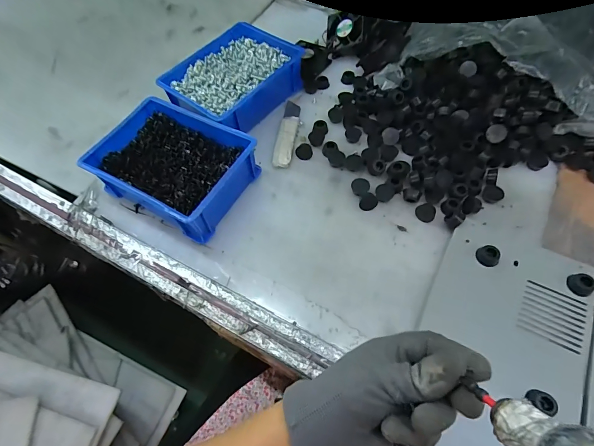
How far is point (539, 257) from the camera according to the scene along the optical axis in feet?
1.273

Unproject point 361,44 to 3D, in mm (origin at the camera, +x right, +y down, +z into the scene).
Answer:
(111, -307, 576)

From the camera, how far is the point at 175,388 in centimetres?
90.1

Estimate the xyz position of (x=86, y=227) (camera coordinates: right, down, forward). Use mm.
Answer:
(-288, 7, 459)

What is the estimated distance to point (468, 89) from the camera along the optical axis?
0.500 metres

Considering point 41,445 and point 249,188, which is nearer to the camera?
point 249,188

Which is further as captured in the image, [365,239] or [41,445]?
[41,445]

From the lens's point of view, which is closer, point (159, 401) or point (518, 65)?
point (518, 65)

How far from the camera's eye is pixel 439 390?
0.222 metres

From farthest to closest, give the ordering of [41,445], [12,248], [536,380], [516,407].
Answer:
[12,248] → [41,445] → [536,380] → [516,407]

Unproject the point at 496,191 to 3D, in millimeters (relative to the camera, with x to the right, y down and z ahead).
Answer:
(259, -41, 433)

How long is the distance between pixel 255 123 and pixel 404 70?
0.808 ft

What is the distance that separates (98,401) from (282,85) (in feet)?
2.536

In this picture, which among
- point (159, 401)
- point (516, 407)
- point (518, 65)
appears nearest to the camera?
point (516, 407)

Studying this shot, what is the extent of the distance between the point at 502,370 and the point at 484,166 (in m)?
0.256

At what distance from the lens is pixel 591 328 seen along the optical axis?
0.341 m

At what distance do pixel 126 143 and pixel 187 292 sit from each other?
0.783 feet

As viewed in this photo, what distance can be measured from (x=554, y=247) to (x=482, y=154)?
0.143 m

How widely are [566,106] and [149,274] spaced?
1.905ft

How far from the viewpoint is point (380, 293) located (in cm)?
39.1

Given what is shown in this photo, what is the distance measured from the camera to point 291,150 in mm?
499

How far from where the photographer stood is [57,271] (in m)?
1.139

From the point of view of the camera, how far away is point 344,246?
42.8 centimetres
